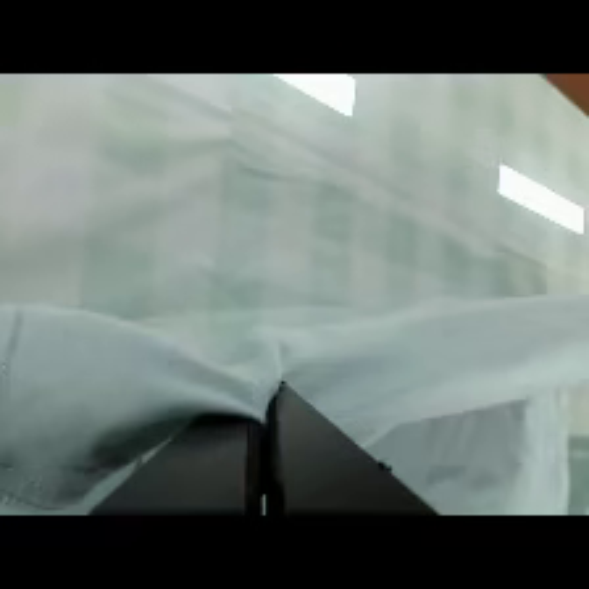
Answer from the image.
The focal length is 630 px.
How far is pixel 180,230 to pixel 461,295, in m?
0.282 m
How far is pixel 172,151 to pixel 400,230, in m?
0.206 m
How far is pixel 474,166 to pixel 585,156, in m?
0.234 m
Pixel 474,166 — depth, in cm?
55.7 cm
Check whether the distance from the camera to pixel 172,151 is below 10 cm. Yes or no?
no
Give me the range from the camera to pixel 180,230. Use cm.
35.4 cm
